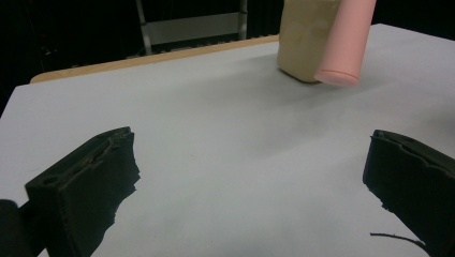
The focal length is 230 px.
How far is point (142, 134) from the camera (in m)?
0.250
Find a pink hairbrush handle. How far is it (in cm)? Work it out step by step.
Pixel: (338, 71)
Opposite edges: (328, 37), (365, 45)
Apparent span = sqrt((365 - 328)^2 + (45 - 37)^2) = 38 px
True span ≈ 2.8 cm
Depth = focal length * true span / apparent span = 230 * 2.8 / 38 = 16.9 cm
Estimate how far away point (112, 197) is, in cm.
7.1
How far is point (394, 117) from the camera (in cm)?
27.3
